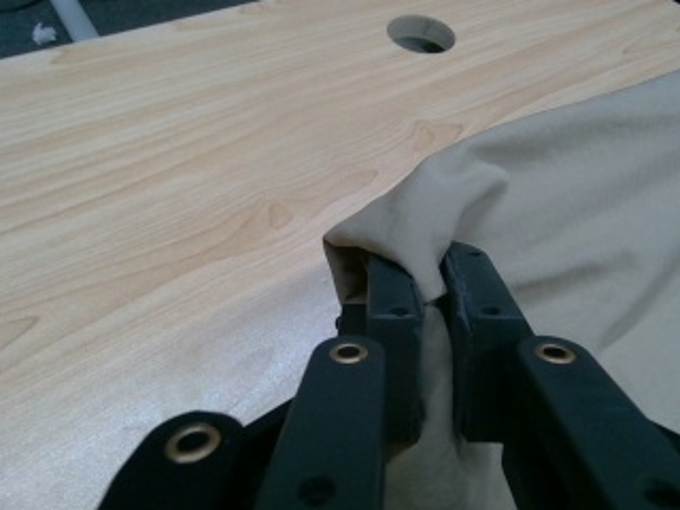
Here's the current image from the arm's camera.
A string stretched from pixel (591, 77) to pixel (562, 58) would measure 27 millimeters.
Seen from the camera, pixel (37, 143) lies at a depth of 244 millimeters.
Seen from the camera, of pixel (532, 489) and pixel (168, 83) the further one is pixel (168, 83).
